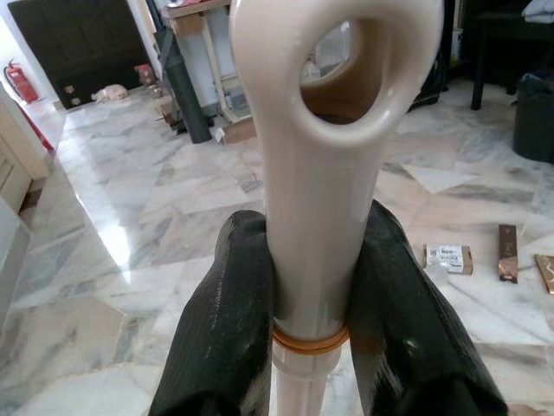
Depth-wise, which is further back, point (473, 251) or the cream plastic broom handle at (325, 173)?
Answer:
point (473, 251)
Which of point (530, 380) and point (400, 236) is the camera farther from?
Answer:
point (530, 380)
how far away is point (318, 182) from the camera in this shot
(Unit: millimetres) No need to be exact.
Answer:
~62 millimeters
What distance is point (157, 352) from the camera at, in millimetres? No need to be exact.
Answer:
~981 millimeters
